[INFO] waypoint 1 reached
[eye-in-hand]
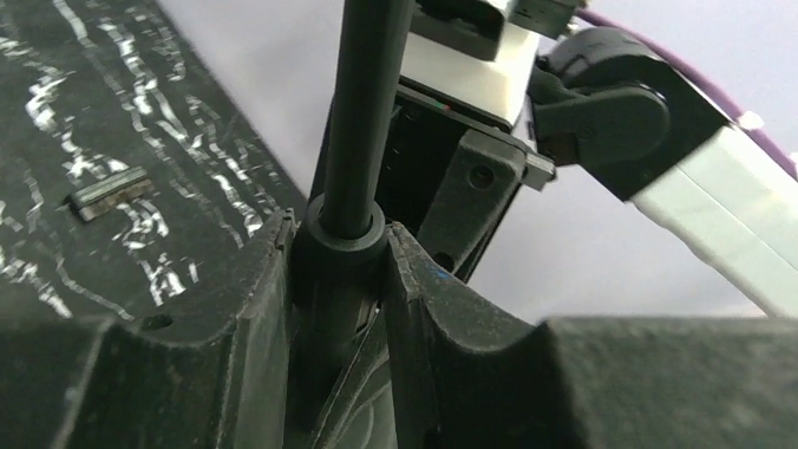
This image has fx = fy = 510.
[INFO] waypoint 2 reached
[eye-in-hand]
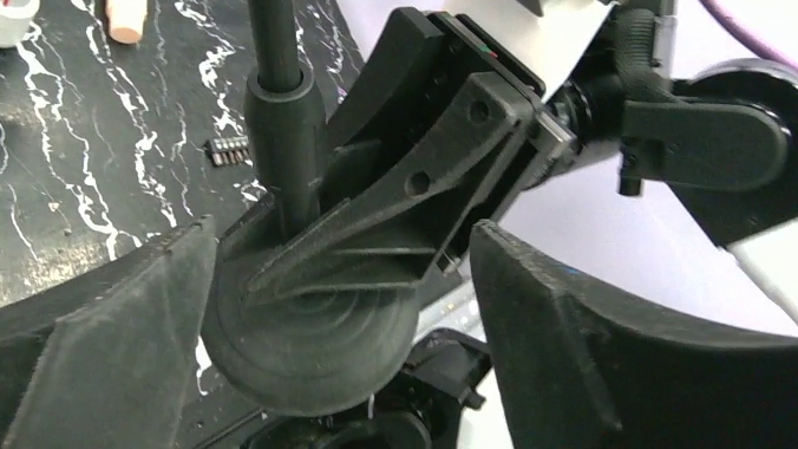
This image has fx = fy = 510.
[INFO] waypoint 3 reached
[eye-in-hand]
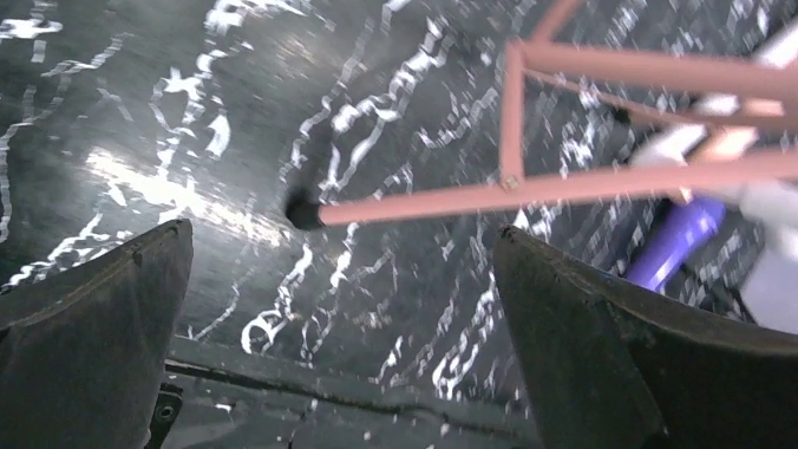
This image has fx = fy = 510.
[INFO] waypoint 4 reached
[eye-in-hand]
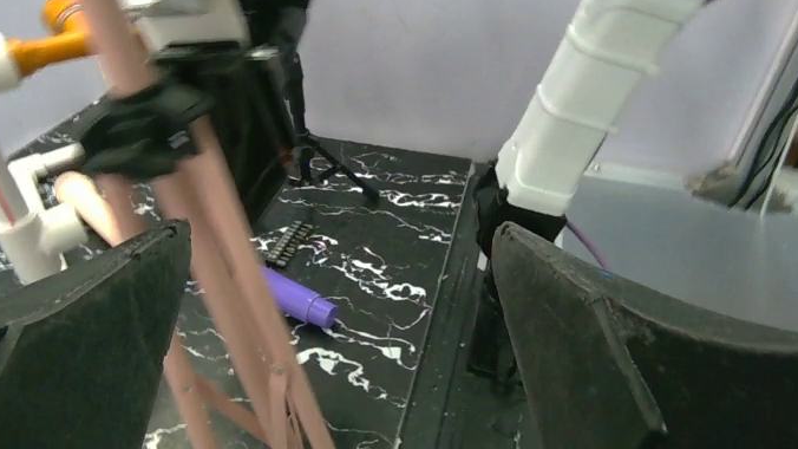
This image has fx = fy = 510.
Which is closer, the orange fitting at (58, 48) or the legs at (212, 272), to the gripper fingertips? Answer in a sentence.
Go with the legs.
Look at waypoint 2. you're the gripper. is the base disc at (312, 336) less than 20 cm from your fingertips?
Yes.
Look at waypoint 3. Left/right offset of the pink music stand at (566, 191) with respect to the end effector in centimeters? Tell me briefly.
11.0 cm right, roughly.
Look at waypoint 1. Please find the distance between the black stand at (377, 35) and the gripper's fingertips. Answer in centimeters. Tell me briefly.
7.8 cm from the fingertips.
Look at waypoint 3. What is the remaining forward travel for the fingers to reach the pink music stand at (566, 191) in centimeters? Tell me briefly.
7.1 cm forward.
